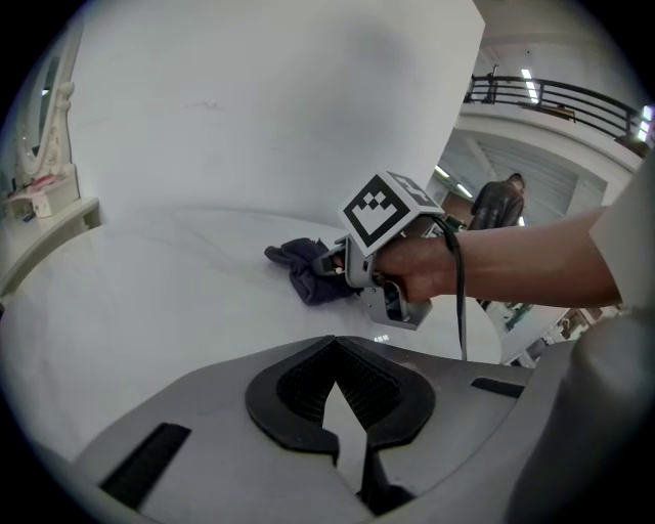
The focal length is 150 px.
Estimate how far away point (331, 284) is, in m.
0.240
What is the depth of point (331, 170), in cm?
42.6
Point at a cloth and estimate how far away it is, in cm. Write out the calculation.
Pixel: (305, 273)
Endpoints: (288, 241), (335, 300)
Span in pixels = √((335 - 288)² + (300 - 241)²) = 75 px
Real span ≈ 12.3 cm
Depth = focal length × real span / span in pixels = 150 × 12.3 / 75 = 24.6 cm
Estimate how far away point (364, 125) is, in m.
0.366
